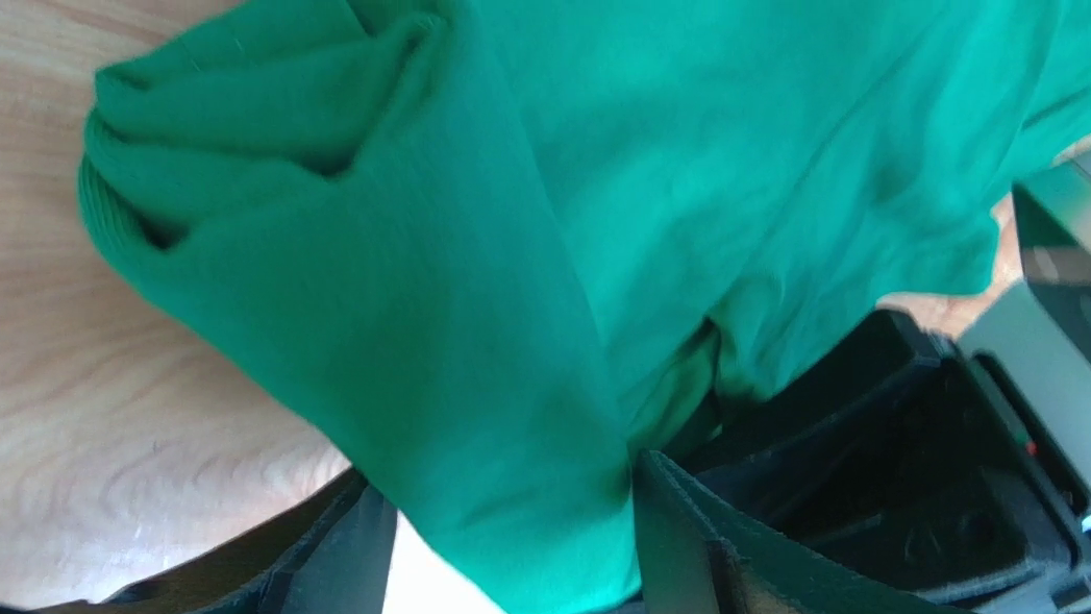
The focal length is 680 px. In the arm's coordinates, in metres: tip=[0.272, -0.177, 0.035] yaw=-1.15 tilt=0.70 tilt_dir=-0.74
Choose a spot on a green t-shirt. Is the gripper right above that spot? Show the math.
Green t-shirt: at (548, 235)
Where the gripper would land: (457, 415)
Error right in the image: about 0.012 m
Error up in the image: about 0.049 m
Image right, in the arm's axes = (cos(yaw), sin(yaw)) = (cos(-1.15), sin(-1.15)) = (0.408, -0.913)
Image up, in the arm's axes = (-sin(yaw), cos(yaw)) = (0.913, 0.408)
Move = error right * image right + error up * image up = 0.012 * (0.408, -0.913) + 0.049 * (0.913, 0.408) = (0.050, 0.009) m
Target = tip + move = (0.272, -0.177) + (0.050, 0.009) = (0.322, -0.168) m
Length of the move = sqrt(0.050^2 + 0.009^2) = 0.051 m
Lined up (within 0.02 m)? 0.051 >= 0.02, so no
